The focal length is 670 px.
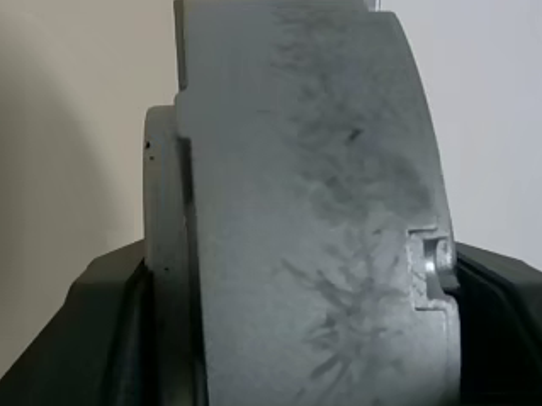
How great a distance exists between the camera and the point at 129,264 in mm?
84

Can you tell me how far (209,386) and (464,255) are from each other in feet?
0.12

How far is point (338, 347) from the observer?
0.241 ft

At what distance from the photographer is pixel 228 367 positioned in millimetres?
72

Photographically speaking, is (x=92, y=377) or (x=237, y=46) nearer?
(x=92, y=377)

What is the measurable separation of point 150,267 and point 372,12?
4.5 cm

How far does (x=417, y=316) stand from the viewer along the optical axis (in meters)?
0.07

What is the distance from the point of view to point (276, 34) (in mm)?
88

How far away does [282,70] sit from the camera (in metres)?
0.09

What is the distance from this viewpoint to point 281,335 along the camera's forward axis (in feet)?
0.24

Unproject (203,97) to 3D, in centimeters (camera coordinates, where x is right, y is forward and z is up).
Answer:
(-0.8, 8.1, 1.3)

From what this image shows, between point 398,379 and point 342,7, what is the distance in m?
0.05

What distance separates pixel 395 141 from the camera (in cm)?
8.1

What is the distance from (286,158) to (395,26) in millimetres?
26

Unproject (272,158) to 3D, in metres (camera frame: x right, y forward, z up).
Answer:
(0.000, 0.079, 0.005)

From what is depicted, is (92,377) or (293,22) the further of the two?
(293,22)

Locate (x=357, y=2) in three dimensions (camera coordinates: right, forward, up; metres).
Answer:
(0.012, 0.092, 0.027)

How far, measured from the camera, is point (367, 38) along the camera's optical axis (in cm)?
8.8
